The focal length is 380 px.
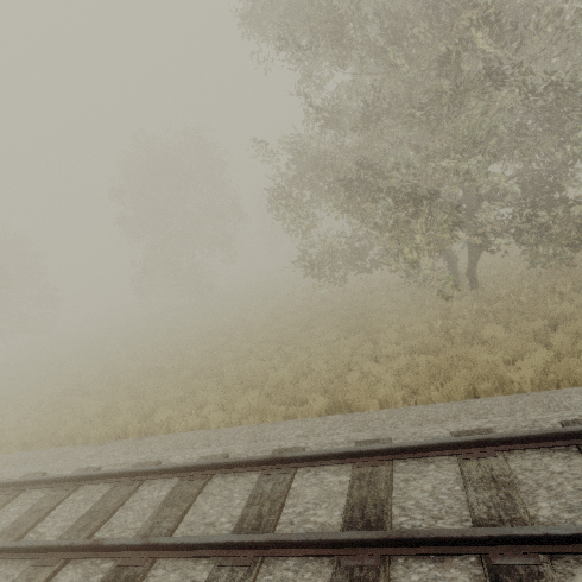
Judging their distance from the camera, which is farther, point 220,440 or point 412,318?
point 412,318

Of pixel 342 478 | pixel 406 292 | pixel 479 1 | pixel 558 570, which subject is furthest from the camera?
pixel 406 292

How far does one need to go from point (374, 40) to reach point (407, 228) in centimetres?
555

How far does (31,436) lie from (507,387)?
12306 mm

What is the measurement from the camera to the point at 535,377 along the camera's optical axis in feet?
22.3

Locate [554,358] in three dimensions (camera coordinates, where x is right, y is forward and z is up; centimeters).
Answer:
(565, 792, -147)

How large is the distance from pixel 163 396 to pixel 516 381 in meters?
9.51

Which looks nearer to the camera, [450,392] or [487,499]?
[487,499]

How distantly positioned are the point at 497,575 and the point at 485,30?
9466mm

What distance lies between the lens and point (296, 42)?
9.98 metres

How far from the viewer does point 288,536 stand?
3.95 meters

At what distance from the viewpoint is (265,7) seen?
12484mm

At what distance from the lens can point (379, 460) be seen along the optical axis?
16.6 feet

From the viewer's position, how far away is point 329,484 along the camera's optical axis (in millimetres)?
4960

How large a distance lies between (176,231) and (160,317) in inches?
314

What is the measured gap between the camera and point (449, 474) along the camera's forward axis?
4.54 meters

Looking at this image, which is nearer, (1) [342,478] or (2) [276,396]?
(1) [342,478]

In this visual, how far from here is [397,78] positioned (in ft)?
33.2

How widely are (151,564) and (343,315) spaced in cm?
1210

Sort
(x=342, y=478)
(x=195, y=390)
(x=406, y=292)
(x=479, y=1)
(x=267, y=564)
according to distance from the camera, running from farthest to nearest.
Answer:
(x=406, y=292)
(x=195, y=390)
(x=479, y=1)
(x=342, y=478)
(x=267, y=564)

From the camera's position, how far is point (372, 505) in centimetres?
430

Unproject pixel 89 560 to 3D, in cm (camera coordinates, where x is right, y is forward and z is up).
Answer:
(-260, 477, -349)

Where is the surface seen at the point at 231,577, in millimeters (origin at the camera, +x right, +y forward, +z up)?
(-630, 3824, -3021)
